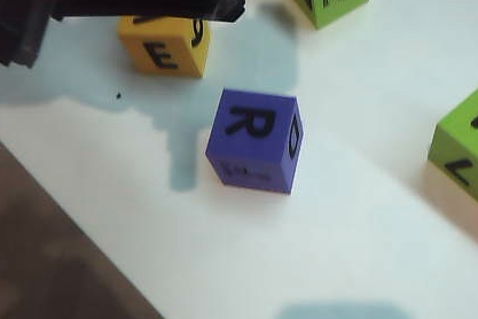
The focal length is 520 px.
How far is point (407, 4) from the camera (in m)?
0.423
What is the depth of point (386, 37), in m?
0.413
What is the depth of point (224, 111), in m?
0.345
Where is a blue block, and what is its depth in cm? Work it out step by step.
Position in the image: (252, 150)
Endpoints: (248, 186), (261, 94)
Apparent size = sqrt((261 - 248)^2 + (186 - 94)^2) = 93 px
Actual size ≈ 6.4 cm
Depth = focal length * actual size / apparent size = 520 * 6.4 / 93 = 35.8 cm
